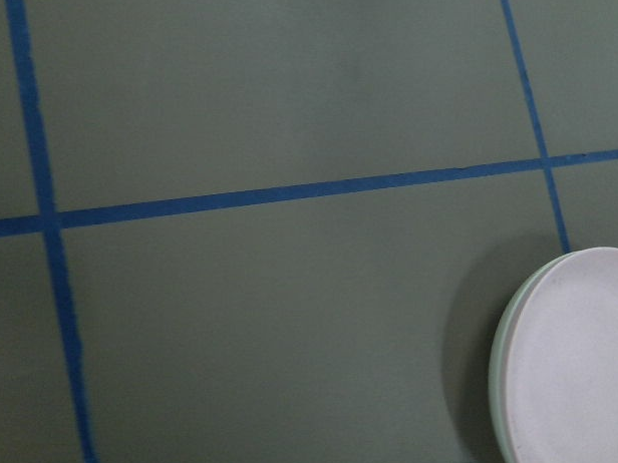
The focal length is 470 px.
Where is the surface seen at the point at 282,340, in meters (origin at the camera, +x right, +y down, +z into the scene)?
(-0.018, 0.074, 0.315)

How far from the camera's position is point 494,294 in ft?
1.261

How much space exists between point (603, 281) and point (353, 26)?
302mm

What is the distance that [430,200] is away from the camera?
37.4 centimetres

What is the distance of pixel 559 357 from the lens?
0.383 m

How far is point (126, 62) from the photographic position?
0.301m

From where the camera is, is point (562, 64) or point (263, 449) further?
point (562, 64)

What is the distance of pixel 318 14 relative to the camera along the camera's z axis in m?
0.358

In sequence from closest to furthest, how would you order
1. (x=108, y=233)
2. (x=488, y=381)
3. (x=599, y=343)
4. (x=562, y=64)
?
(x=108, y=233)
(x=488, y=381)
(x=599, y=343)
(x=562, y=64)

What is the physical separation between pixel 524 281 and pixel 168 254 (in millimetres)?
293

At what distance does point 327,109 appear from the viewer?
351mm

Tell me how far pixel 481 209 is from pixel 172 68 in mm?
265

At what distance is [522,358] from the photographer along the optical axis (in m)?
0.369

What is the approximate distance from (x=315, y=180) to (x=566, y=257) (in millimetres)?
210

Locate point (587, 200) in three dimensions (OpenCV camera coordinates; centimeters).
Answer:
(26.2, -2.9, 43.8)

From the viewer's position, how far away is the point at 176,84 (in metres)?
0.311

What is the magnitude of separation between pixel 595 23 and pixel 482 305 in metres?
0.332

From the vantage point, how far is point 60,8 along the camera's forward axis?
290 mm

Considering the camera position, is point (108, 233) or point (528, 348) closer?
point (108, 233)

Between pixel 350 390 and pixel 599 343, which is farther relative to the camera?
pixel 599 343

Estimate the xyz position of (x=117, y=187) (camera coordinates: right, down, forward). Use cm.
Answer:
(-11.8, -2.7, 28.9)

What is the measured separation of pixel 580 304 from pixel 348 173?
0.762 feet

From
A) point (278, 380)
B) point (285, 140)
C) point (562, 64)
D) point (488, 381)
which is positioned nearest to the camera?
point (278, 380)
